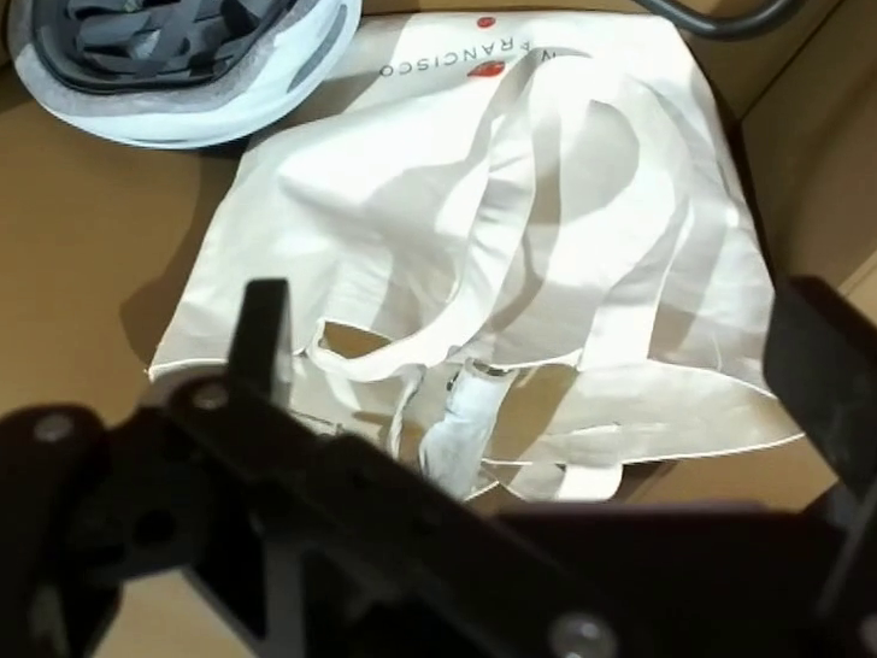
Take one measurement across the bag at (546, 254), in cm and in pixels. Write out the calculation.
Real size ≈ 36.1 cm
Opposite edges: (197, 259), (758, 252)
Size in pixels = sqrt((758 - 197)^2 + (259 - 252)^2) = 561 px
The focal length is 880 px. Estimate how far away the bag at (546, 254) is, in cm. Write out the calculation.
Depth = focal length * real size / size in pixels = 880 * 36.1 / 561 = 56.6 cm
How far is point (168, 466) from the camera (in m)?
0.111
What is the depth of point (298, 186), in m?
0.572
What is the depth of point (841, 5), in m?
0.654
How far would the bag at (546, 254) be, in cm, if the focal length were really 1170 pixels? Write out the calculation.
Depth = focal length * real size / size in pixels = 1170 * 36.1 / 561 = 75.3 cm
